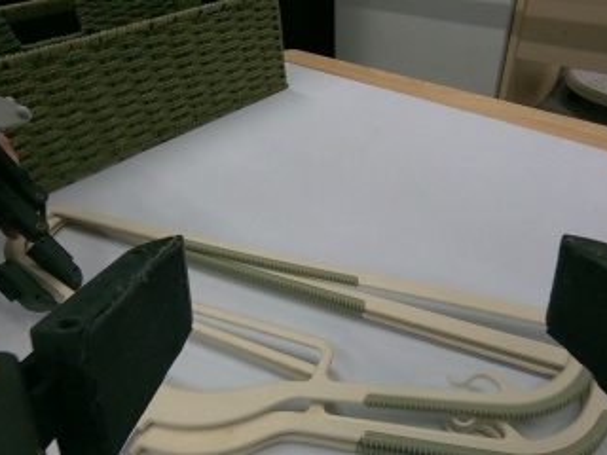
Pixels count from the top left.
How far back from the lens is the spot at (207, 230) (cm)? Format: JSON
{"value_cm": 33.3}

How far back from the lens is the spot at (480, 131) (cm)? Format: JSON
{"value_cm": 40.8}

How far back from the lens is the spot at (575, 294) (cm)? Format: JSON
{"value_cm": 8.3}

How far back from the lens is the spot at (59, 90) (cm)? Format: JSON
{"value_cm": 37.5}

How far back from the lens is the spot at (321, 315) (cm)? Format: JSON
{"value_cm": 25.5}

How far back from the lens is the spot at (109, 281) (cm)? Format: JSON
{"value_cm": 7.7}

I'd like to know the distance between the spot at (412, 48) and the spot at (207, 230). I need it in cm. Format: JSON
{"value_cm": 143.7}

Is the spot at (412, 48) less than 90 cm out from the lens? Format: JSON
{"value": false}

